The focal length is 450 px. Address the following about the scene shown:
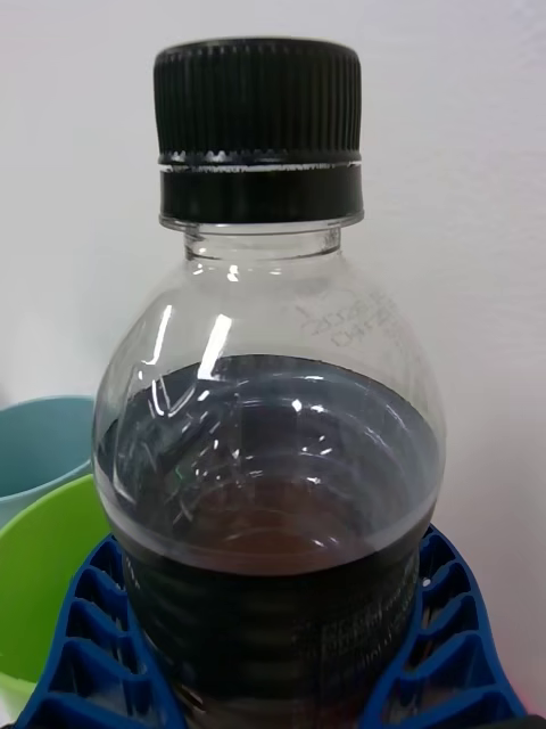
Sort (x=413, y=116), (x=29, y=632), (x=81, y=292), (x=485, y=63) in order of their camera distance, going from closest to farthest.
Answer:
1. (x=485, y=63)
2. (x=413, y=116)
3. (x=29, y=632)
4. (x=81, y=292)

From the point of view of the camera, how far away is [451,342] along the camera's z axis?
0.785ft

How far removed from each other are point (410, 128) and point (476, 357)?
119 mm

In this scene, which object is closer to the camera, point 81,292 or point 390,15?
point 390,15

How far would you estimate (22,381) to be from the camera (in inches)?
23.46

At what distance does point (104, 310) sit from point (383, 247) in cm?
27.6

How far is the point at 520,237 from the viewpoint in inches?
8.03

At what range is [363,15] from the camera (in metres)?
0.20

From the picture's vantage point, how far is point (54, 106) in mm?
351

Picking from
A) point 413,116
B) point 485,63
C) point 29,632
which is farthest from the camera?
point 29,632

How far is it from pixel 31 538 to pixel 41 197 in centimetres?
30.3

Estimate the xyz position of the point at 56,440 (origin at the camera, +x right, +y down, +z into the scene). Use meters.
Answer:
(-0.223, 0.076, 0.469)

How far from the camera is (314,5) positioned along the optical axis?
0.696ft

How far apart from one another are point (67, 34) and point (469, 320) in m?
0.33

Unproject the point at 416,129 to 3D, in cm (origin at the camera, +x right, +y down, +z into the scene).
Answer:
(6.9, -11.1, 20.7)

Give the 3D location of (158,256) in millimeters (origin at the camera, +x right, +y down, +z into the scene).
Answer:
(-83, -84, 340)

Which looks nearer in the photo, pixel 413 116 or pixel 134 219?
pixel 413 116

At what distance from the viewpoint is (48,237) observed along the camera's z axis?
0.43 metres

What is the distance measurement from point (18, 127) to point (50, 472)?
1.110 feet

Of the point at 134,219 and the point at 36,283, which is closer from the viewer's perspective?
the point at 134,219

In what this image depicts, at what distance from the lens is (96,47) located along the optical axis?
294mm

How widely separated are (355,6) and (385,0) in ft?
0.05

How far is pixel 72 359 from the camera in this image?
493 mm
